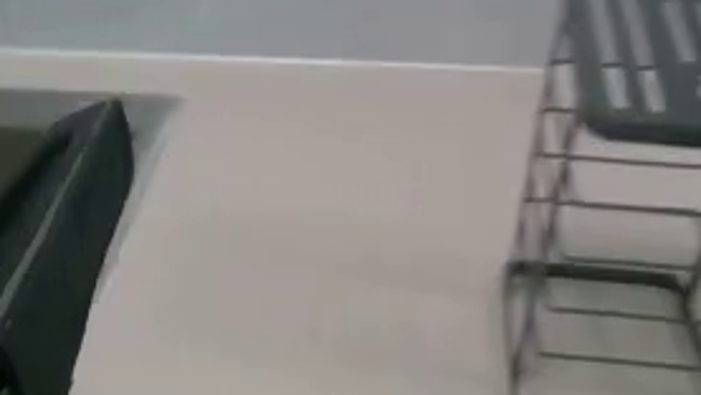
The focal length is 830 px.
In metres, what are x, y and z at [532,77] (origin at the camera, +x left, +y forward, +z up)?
(-0.183, 0.822, 0.121)

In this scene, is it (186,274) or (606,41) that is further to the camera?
(186,274)

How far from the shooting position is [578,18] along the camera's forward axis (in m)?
0.39

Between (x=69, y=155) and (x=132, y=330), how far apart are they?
0.42m

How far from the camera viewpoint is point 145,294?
539 millimetres

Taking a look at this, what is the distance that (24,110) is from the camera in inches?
29.14

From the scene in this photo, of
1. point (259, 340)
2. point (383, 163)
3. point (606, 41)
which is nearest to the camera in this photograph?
point (606, 41)

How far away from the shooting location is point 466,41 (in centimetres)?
82.0

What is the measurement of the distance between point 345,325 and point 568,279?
6.22 inches

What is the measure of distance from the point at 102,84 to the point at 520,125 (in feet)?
1.28

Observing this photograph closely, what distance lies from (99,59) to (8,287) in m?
0.79

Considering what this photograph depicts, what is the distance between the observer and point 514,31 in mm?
813

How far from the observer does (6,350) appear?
0.08 m

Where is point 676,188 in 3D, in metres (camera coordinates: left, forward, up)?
(-0.270, 0.676, 0.008)

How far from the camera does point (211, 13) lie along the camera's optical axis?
812mm

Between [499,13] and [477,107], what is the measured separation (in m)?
0.10

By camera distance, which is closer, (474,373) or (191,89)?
(474,373)

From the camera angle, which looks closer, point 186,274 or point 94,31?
point 186,274

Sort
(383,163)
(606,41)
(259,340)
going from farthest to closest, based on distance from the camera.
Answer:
(383,163) → (259,340) → (606,41)

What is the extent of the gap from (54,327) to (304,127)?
636 millimetres

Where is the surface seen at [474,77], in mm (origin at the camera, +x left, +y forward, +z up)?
(-123, 821, 121)

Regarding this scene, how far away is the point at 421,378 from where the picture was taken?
48.8 cm

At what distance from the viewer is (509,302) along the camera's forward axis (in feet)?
1.77
